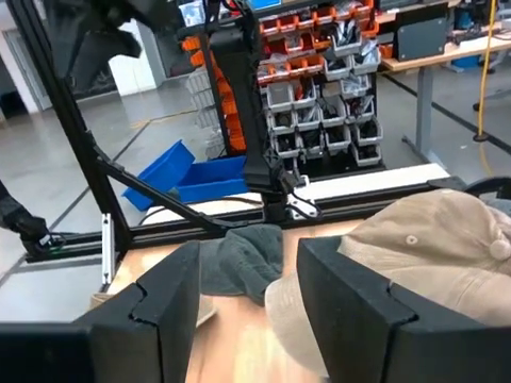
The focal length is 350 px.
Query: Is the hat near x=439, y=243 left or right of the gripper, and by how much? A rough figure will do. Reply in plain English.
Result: 18 cm right, more or less.
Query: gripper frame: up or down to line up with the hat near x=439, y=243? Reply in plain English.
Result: To aim directly at the hat near x=439, y=243, the end effector must shift, in its own frame, down.
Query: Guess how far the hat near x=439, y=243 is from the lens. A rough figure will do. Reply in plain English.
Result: The camera is 29 cm from the hat near x=439, y=243.
